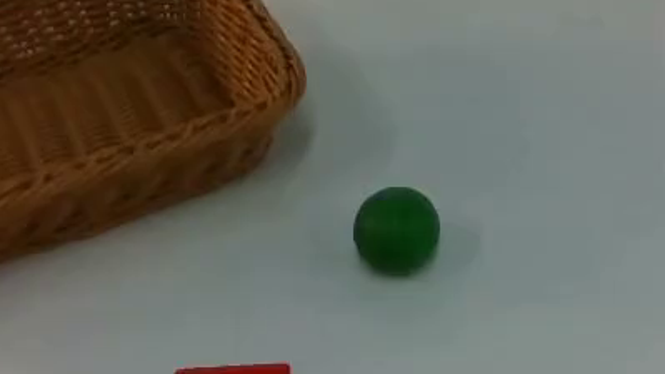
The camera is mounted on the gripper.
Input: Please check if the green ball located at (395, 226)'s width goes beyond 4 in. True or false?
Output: False.
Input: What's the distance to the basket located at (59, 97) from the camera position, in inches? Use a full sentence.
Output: Looking through the camera, the basket located at (59, 97) is about 23.9 in away.
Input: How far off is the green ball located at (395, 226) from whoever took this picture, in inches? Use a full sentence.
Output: From the lens, the green ball located at (395, 226) is about 19.4 in away.
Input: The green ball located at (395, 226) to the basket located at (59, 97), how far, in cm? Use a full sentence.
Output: The segment joining the green ball located at (395, 226) and the basket located at (59, 97) has a length of 24.4 cm.
